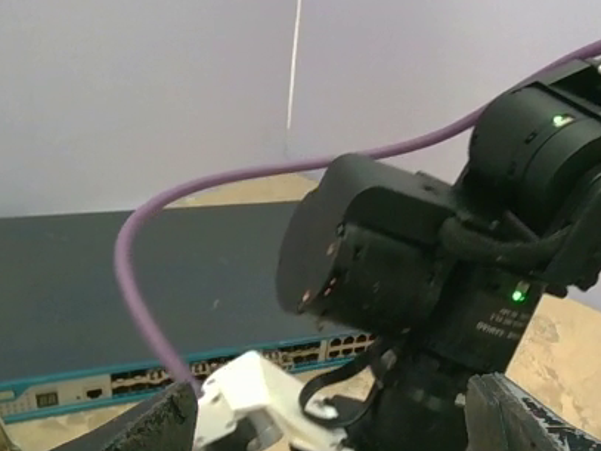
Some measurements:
Question: What depth would a depth sensor at the camera report for point <22, 244> (inches)?
Answer: 27.6

Question: depth of point <372, 292>
Answer in inches.
Answer: 9.8

Question: Looking at this photo, what's the depth of point <201, 289> (inches)?
Answer: 25.9

Question: Point <294, 441> — depth (inches)?
Answer: 11.0

